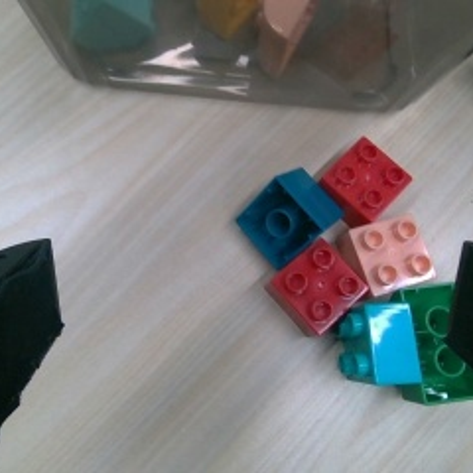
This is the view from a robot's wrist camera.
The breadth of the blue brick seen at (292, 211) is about 41 mm.
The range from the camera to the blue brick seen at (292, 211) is 191 mm.
